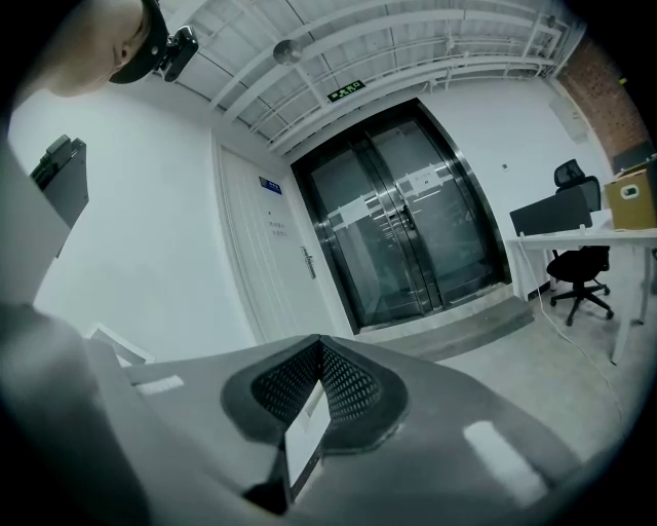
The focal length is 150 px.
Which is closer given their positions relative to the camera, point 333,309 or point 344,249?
point 333,309

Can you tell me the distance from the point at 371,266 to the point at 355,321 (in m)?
0.701

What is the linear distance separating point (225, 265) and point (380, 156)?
194.7 cm

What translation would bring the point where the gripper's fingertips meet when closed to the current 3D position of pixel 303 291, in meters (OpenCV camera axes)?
(-0.187, 0.216, 1.195)

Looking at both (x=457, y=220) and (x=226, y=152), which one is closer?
(x=226, y=152)

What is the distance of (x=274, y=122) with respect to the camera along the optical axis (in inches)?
56.56

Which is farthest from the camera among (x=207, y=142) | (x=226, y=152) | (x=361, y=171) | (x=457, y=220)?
(x=361, y=171)

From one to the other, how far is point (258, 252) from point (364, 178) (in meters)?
1.494

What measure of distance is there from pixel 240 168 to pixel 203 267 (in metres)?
0.934

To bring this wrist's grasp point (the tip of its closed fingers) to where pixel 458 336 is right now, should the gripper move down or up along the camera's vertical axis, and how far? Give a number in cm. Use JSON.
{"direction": "down", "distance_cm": 65.6}

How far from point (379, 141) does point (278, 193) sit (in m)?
1.405

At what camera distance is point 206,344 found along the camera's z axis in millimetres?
508

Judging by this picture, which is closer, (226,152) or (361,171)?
(226,152)

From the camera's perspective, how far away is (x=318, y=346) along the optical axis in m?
0.099

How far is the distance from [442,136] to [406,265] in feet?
5.128

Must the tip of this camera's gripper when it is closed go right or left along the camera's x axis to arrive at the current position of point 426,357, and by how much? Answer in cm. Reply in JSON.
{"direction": "right", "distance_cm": 93.2}

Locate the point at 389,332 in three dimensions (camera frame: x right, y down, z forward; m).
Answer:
(0.731, 0.835, 1.613)

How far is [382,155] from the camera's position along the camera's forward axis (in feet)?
5.261

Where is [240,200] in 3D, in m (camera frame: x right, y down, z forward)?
(-0.620, -0.429, 1.005)

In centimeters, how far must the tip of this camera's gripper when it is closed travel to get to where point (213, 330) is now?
71.3

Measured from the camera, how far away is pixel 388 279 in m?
1.688

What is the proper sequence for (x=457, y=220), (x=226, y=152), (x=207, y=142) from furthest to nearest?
(x=457, y=220) → (x=226, y=152) → (x=207, y=142)

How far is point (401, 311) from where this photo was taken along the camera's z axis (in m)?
1.642

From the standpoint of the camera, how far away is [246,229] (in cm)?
98.4

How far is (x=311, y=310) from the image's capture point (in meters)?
1.304

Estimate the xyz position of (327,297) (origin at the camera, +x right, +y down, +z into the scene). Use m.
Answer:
(0.020, 0.388, 1.568)

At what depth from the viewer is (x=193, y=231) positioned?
2.050ft
